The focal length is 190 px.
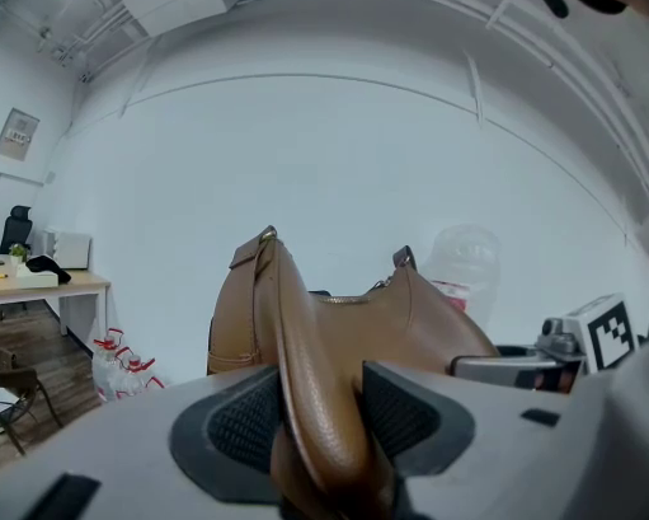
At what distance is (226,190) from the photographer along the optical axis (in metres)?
0.81

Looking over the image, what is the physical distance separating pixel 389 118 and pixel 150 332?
1.66 meters

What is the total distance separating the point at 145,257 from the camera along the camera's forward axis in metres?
0.81

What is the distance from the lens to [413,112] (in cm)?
78.8

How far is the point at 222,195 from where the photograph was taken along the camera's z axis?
81.0 centimetres

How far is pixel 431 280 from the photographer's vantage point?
641 millimetres

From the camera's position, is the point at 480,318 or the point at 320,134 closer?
the point at 480,318

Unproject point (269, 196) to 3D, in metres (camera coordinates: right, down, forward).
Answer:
(-0.238, -0.280, 0.800)

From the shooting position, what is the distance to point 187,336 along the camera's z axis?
77.5 centimetres

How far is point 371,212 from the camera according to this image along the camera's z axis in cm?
77.7

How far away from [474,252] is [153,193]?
1528 millimetres

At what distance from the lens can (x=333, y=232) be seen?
781 mm

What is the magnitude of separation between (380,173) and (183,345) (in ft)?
4.06

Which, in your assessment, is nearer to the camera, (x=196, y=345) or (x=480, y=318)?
(x=480, y=318)

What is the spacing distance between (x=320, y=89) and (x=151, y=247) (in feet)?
4.01

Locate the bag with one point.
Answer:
(330, 348)

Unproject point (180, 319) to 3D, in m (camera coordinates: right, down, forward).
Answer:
(-0.704, 0.290, 0.782)
